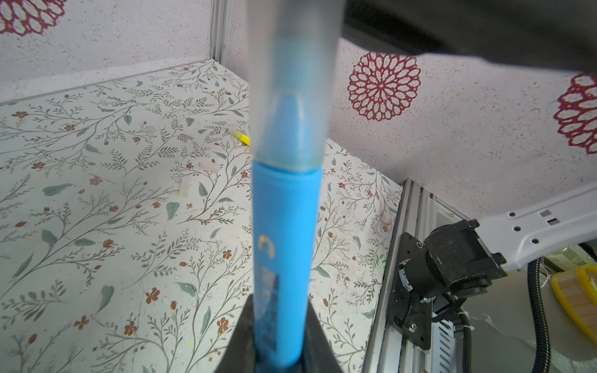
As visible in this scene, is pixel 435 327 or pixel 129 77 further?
pixel 129 77

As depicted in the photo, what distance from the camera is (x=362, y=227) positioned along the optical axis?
46.4 cm

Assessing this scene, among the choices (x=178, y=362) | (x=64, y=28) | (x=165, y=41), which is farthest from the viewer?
(x=165, y=41)

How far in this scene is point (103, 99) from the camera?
41.2 centimetres

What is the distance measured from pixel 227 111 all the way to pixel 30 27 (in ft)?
1.213

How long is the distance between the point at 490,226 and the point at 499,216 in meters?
0.016

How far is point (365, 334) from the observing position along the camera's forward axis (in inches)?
13.06

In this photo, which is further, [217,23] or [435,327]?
[217,23]

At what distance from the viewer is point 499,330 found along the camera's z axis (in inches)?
16.75

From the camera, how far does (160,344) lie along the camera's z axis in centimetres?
23.2

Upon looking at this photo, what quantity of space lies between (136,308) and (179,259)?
69 millimetres

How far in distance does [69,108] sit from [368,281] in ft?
2.100

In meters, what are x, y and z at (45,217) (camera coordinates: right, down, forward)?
(-0.343, 0.040, 0.255)

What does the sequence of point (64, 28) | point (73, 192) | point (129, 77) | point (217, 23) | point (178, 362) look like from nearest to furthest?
point (178, 362) → point (73, 192) → point (64, 28) → point (129, 77) → point (217, 23)

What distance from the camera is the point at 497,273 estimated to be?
296mm

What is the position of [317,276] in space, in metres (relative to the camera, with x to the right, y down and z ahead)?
(0.030, 0.140, 0.358)

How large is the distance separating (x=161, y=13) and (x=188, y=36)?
101 mm

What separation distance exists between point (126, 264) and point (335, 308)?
0.305 m

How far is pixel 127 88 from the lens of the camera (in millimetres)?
457

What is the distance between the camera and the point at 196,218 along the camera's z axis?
33.7 centimetres

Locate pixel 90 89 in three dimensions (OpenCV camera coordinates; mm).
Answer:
(-449, -197, 415)

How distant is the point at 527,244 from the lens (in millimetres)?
283

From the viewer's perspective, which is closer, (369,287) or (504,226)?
(504,226)
